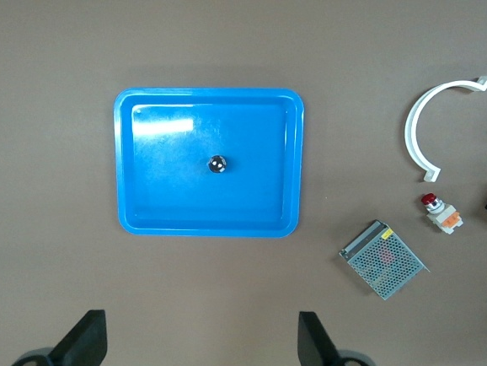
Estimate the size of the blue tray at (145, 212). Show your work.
Actual size ≈ 33.4 cm
Edges: (116, 162), (302, 162)
Size in the image = 302 − 116 = 186 px
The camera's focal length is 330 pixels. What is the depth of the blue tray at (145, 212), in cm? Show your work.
Depth = focal length × actual size / size in the image = 330 × 33.4 / 186 = 59.3 cm
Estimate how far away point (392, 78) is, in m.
0.580
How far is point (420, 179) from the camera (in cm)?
61.1
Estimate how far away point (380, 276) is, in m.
0.613
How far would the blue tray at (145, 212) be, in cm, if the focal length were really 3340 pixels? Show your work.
Depth = focal length × actual size / size in the image = 3340 × 33.4 / 186 = 599.8 cm
